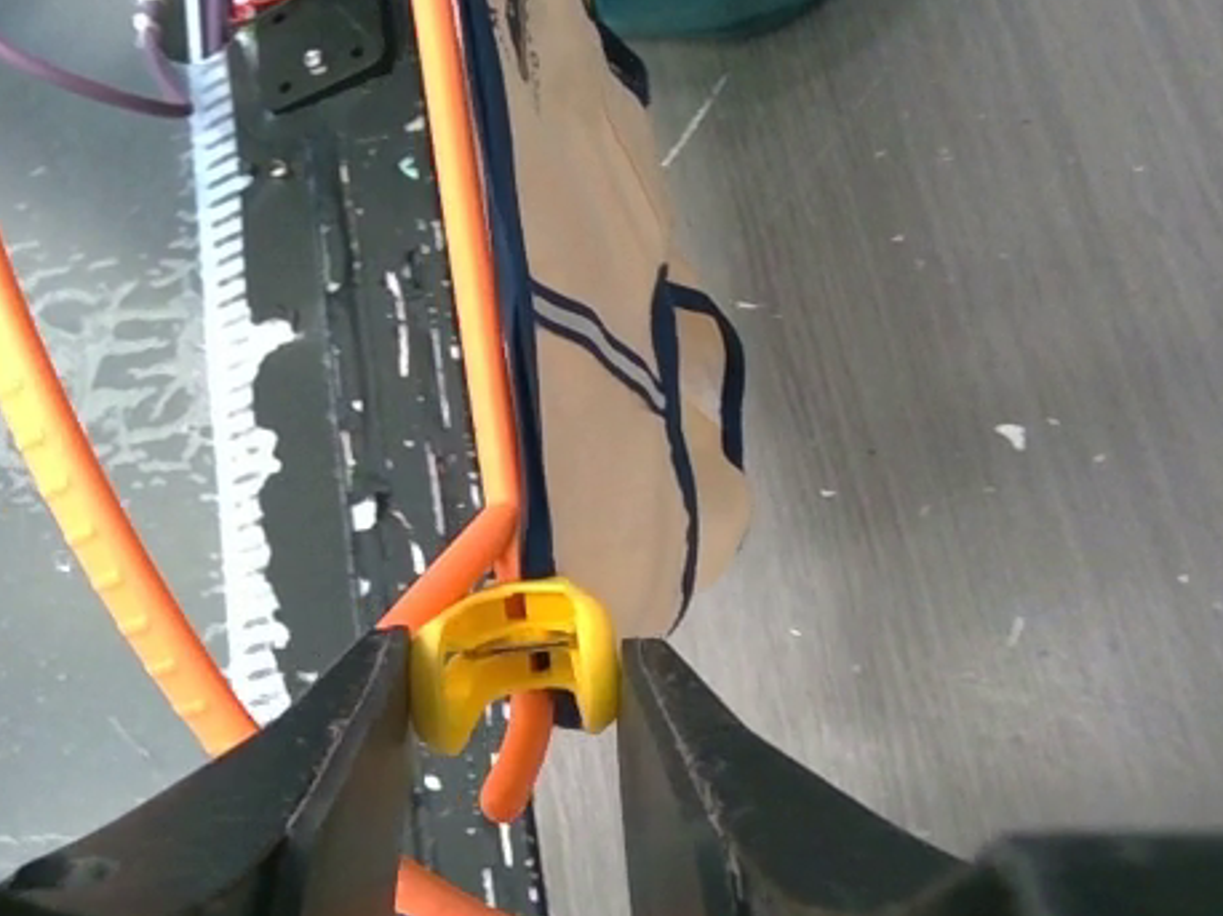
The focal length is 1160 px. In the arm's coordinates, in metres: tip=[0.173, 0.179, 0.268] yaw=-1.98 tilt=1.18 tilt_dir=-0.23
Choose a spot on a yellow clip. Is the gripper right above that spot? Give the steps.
Yellow clip: pixel (511, 655)
Where the gripper would land: (509, 661)
Gap right in the image ≈ 0.002 m
Gap up in the image ≈ 0.000 m
Image right, in the arm's axes = (cos(yaw), sin(yaw)) = (cos(-1.98), sin(-1.98)) = (-0.398, -0.917)
Image up, in the arm's axes = (-sin(yaw), cos(yaw)) = (0.917, -0.398)
Move = gap right × image right + gap up × image up = 0.002 × (-0.398, -0.917) + 0.000 × (0.917, -0.398) = (-0.001, -0.002) m
New position = tip + move = (0.173, 0.179) + (-0.001, -0.002) = (0.172, 0.177) m
Length of the move = √((-0.001)² + (-0.002)²) = 0.002 m
Lined up (within 0.02 m)? 0.002 < 0.02, so yes
